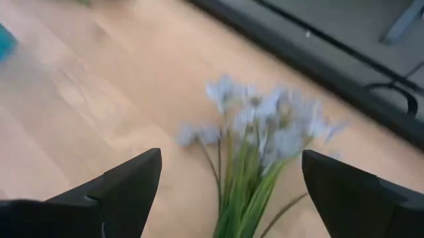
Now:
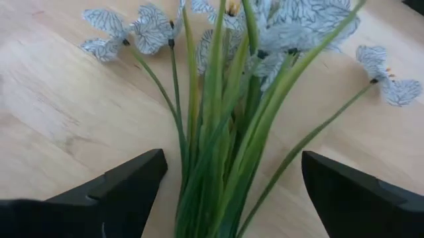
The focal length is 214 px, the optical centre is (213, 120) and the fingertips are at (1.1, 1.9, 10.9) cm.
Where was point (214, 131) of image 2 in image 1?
[237, 192]
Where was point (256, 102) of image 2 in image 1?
[261, 179]
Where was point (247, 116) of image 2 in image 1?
[255, 186]
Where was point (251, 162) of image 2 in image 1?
[257, 212]
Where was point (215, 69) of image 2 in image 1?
[241, 156]
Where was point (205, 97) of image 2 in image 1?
[234, 172]
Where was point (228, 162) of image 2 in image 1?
[244, 208]
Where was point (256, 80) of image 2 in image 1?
[262, 168]
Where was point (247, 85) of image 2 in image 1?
[257, 169]
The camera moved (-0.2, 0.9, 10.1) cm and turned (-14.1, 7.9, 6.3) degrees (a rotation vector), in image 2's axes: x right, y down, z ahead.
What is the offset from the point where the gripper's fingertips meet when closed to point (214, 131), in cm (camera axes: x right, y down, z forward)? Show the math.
Match in image 1: (237, 192)
Lens distortion: small
Corrected for the turn = (237, 192) rotated by (14.1, -7.9, -6.3) degrees = (211, 135)
Parallax in y = 135 - 131 = 4 px, too small to triangulate
Depth ≈ 9.3 cm
Right of the camera = (x - centre x) · depth / focal length = (214 - 213) · 9.3 / 214 = 0.0 cm
Down from the camera = (y - centre y) · depth / focal length = (131 - 120) · 9.3 / 214 = 0.5 cm
Offset = (right, down, depth) - fingertips = (0.0, 0.5, 9.3) - (1.1, 1.9, 10.9) = (-1.1, -1.4, -1.6) cm
Between the fingers? maybe
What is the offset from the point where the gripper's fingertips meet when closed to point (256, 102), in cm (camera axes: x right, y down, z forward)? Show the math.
Match in image 1: (261, 179)
Lens distortion: small
Corrected for the turn = (261, 179) rotated by (14.1, -7.9, -6.3) degrees = (233, 121)
Parallax in x = 233 - 256 = -23 px
Pixels from centre = 233 - 213 = 20 px
Depth = (focal length · move right - pixels from centre · move ahead) / parallax = (214 · (-0.2) - 20 · 10.1) / (-23) = (-42.8 - 202) / (-23) = -244.8 / (-23) = 10.6 cm
Right of the camera = (x - centre x) · depth / focal length = (256 - 213) · 10.6 / 214 = 2.1 cm
Down from the camera = (y - centre y) · depth / focal length = (102 - 120) · 10.6 / 214 = -0.9 cm
Offset = (right, down, depth) - fingertips = (2.1, -0.9, 10.6) - (1.1, 1.9, 10.9) = (1.0, -2.8, -0.3) cm
Between the fingers? no
